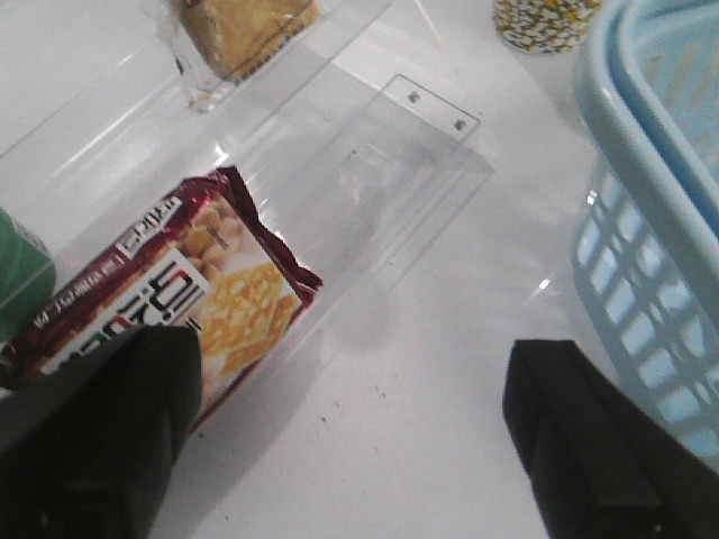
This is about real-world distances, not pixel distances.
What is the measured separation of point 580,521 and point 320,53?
1.568ft

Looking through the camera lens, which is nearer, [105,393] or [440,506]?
[105,393]

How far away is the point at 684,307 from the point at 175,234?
237mm

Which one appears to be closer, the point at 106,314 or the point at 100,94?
the point at 106,314

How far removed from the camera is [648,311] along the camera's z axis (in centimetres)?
28.0

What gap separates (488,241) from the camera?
15.66 inches

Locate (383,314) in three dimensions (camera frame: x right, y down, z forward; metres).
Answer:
(0.016, 0.048, 0.379)

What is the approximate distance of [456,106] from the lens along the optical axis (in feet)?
1.497

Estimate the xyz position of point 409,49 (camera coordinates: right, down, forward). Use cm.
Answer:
(4.4, -17.3, 49.1)

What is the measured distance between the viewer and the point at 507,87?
461 mm

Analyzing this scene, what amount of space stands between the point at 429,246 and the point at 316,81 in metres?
0.189

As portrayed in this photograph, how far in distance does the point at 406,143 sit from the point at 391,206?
60 millimetres

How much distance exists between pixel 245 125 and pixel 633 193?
0.338 meters

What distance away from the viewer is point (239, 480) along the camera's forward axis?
0.337 m

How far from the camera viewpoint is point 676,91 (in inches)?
11.37

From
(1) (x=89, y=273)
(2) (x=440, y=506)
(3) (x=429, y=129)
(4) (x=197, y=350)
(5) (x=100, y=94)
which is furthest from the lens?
(5) (x=100, y=94)

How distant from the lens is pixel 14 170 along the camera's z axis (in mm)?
462

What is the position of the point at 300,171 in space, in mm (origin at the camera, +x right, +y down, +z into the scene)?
(-48, -59, 440)

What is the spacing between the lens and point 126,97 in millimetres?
489

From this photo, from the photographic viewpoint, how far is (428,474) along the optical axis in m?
0.330

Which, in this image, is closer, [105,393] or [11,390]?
[105,393]

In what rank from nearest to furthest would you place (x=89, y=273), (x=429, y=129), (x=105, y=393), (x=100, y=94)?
(x=105, y=393) < (x=89, y=273) < (x=429, y=129) < (x=100, y=94)

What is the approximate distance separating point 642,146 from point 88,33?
0.521 meters
